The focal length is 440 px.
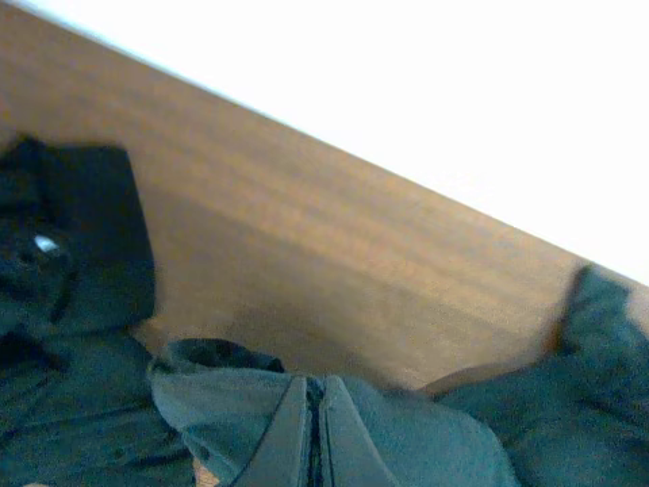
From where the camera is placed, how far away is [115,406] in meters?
0.318

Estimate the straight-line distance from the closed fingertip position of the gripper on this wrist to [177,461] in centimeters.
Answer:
28.7

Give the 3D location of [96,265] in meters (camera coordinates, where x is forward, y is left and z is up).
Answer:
(0.354, 0.185, -0.018)

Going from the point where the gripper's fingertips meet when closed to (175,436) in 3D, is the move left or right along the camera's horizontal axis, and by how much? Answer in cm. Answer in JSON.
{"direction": "left", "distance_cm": 11.2}

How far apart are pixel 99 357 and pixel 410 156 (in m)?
0.379

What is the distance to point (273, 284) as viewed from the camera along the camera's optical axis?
0.420m

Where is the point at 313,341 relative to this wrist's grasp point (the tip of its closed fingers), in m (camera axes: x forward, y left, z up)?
(0.312, 0.009, -0.057)

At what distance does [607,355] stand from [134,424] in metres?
0.484

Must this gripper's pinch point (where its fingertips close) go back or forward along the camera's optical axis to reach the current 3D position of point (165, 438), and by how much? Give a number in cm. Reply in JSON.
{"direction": "forward", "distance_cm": 23.3}

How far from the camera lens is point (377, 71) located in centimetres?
43.8

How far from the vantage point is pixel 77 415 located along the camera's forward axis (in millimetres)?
309

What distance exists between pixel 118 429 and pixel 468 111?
424 mm

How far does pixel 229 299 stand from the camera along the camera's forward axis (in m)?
0.401

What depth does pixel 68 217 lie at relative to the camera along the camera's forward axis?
1.206 ft

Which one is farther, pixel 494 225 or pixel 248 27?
pixel 494 225

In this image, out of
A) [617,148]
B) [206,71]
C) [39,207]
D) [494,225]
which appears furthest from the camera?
[494,225]

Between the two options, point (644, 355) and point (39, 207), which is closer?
point (39, 207)

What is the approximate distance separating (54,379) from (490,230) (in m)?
0.467

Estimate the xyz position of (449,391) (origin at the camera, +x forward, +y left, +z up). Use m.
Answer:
(0.425, -0.121, -0.143)

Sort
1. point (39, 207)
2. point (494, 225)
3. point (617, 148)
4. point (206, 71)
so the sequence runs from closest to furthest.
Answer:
1. point (39, 207)
2. point (617, 148)
3. point (206, 71)
4. point (494, 225)

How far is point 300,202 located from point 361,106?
123 mm

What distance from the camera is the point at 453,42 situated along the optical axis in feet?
1.303

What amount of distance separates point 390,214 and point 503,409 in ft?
0.760

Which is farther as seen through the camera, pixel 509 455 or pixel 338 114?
pixel 338 114

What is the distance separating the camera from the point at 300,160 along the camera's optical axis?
49.6 cm

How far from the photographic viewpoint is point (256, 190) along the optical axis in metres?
0.461

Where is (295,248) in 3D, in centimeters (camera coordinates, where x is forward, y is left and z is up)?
(44.5, 3.0, -0.5)
